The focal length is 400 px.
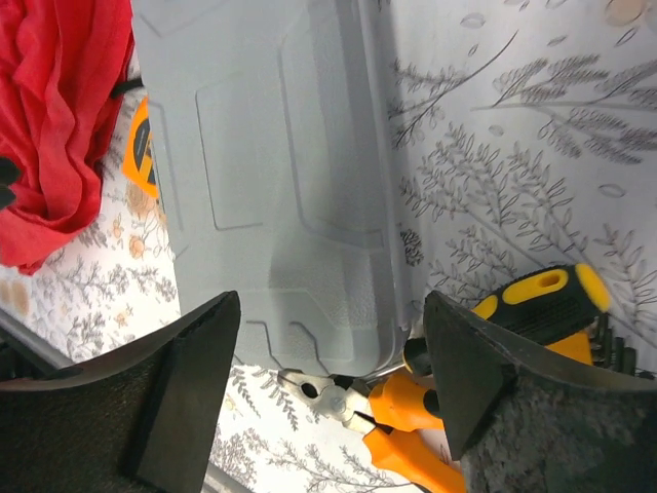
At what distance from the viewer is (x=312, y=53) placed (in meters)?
0.147

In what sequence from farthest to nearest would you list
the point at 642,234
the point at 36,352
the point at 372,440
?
the point at 36,352, the point at 372,440, the point at 642,234

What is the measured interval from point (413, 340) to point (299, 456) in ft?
0.397

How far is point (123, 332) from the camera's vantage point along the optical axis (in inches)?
13.03

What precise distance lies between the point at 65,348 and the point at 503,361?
43.8cm

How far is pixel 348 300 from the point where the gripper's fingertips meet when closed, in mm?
10

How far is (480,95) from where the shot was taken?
162 millimetres

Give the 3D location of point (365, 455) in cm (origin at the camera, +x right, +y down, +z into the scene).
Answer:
(1.8, 11.2, 21.9)

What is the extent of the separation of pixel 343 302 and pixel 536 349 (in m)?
0.079

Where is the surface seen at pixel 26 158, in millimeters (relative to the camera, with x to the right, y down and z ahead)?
(-248, -75, 322)

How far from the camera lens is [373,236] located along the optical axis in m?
0.154

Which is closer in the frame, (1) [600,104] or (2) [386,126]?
(1) [600,104]

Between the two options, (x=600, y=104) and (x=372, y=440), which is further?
(x=372, y=440)

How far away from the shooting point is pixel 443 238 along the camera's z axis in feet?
0.585

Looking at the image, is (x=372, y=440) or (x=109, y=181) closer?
(x=372, y=440)

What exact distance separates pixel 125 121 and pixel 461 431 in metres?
0.293

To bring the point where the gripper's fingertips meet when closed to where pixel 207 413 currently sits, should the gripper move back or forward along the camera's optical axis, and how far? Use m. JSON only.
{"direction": "back", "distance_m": 0.035}

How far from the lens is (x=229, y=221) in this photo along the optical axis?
0.587 ft

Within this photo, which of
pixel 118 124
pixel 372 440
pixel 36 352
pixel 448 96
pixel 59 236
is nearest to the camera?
pixel 448 96

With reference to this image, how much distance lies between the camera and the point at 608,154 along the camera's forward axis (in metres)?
0.143

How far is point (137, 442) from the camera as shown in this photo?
0.074m

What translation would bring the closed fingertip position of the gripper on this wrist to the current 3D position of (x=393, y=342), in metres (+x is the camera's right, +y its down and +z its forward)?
(0.025, 0.018, 0.012)

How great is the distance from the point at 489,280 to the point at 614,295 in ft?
0.146

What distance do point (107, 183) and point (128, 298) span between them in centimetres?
9.2

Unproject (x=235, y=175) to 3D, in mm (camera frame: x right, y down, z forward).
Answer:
(-42, -33, 173)

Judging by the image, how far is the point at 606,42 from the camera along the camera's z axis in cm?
13.8

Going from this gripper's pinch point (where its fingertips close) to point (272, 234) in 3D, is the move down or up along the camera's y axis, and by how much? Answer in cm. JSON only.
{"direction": "up", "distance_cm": 2.5}
